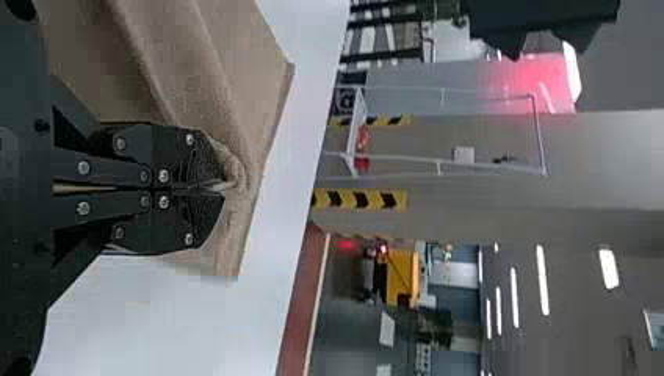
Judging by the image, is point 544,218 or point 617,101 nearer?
point 544,218

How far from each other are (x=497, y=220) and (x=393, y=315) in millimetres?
6109

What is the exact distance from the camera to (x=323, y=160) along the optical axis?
2.482 m

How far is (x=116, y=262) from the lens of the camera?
0.257 metres

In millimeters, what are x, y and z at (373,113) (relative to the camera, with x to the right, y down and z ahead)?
(277, -556, 2591)

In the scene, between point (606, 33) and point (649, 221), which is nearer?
point (649, 221)

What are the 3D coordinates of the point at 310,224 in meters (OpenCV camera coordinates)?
(-0.220, 0.320, 2.856)

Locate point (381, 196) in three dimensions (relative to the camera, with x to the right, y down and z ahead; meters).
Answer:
(0.295, 0.067, 2.272)

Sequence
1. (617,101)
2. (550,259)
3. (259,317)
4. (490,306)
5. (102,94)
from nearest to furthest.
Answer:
(102,94)
(259,317)
(617,101)
(550,259)
(490,306)

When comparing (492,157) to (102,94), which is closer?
(102,94)

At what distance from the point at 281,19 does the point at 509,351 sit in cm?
931.3

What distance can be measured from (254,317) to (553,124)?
2344mm

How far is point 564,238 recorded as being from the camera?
2.325m

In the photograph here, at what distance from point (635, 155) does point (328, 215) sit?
1948mm

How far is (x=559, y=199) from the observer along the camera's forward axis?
1951mm

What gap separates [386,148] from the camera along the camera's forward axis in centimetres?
242.2

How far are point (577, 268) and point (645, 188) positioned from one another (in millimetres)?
2924

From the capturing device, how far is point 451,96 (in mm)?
2426

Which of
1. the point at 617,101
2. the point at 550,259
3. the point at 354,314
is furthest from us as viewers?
the point at 550,259

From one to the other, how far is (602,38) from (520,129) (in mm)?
2658

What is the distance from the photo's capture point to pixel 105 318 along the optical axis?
0.816 ft

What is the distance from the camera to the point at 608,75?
366.3cm

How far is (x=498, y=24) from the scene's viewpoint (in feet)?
6.041
